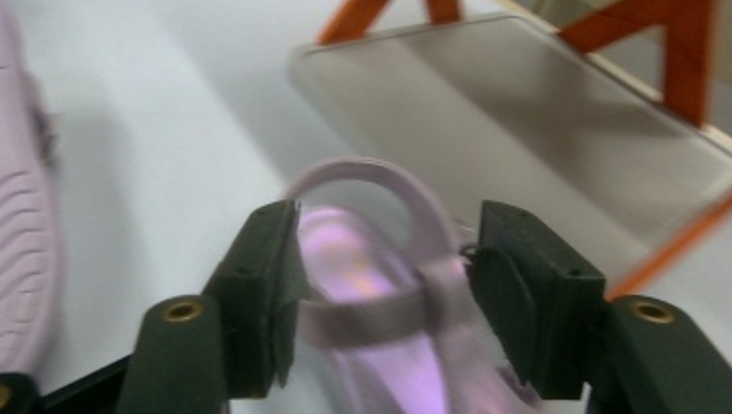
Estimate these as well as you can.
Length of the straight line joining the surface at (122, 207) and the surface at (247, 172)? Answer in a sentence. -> The estimated distance from the surface at (247, 172) to the surface at (122, 207) is 6.2 centimetres.
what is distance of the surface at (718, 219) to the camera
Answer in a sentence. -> Relative to the camera, the surface at (718, 219) sits at a depth of 18.4 centimetres.
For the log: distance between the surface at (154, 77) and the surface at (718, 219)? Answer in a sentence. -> The estimated distance from the surface at (718, 219) to the surface at (154, 77) is 29.5 centimetres.
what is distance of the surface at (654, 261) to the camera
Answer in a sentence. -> Measured from the camera, the surface at (654, 261) is 19.3 centimetres away.
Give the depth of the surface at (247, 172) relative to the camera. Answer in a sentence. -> Measured from the camera, the surface at (247, 172) is 22.8 centimetres away.
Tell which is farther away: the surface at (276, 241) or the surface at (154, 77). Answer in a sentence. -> Between the surface at (276, 241) and the surface at (154, 77), the object deeper in the scene is the surface at (154, 77).
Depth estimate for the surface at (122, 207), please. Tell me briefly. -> The depth of the surface at (122, 207) is 19.8 centimetres.
